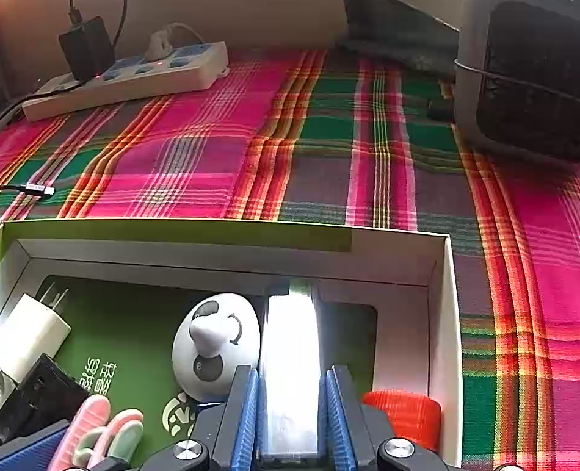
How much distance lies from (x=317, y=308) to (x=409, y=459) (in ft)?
0.236

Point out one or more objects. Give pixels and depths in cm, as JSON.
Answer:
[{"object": "box", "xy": [229, 247], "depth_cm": 15.9}, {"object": "plaid cloth", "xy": [565, 271], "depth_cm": 16.4}, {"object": "silver lighter", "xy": [290, 363], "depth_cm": 12.0}]

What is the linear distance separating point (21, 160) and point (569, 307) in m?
0.454

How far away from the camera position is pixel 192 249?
0.164 m

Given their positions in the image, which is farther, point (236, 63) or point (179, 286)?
point (236, 63)

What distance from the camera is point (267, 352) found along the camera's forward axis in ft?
0.404

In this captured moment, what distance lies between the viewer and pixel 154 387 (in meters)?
0.140

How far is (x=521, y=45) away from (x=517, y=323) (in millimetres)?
159

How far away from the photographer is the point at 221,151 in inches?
9.73

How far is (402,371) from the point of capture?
0.135 metres

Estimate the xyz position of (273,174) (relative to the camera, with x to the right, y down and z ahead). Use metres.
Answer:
(-0.010, -0.038, 0.228)

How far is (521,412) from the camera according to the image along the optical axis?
119 millimetres

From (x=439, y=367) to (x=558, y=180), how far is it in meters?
0.189

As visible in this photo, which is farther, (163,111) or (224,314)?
(163,111)

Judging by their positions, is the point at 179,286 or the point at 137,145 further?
the point at 137,145

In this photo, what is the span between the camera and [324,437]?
0.102 m

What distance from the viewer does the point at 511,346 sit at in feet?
0.456

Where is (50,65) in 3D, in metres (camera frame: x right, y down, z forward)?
(-0.350, -0.266, 0.436)
